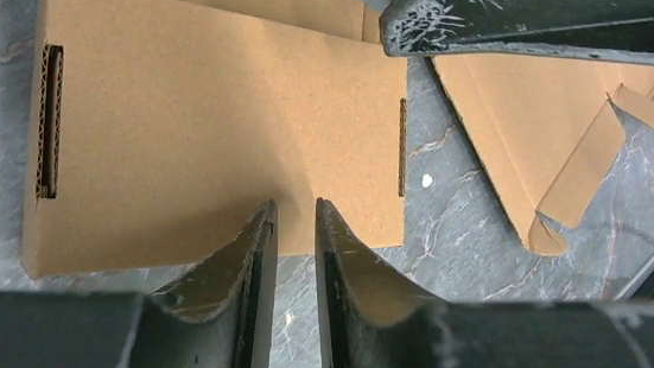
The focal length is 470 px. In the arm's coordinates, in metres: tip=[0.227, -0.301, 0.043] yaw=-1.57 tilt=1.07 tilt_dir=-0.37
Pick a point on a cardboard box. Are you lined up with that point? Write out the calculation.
Cardboard box: at (207, 87)
Going straight down, the gripper lands at: (281, 214)
Gap right in the picture ≈ -0.028 m
Gap up in the picture ≈ 0.039 m
Picture right, in the arm's axes = (cos(yaw), sin(yaw)) = (cos(-1.57), sin(-1.57)) = (0.001, -1.000)
Picture up, in the arm's axes = (-sin(yaw), cos(yaw)) = (1.000, 0.001)
Move = gap right · picture right + gap up · picture up = -0.028 · (0.001, -1.000) + 0.039 · (1.000, 0.001) = (0.039, 0.028) m
Target = tip + move = (0.227, -0.301) + (0.039, 0.028) = (0.266, -0.273) m
Distance to move = √(0.039² + 0.028²) = 0.048 m
Lined up (within 0.02 m)? 0.048 ≥ 0.02, so no
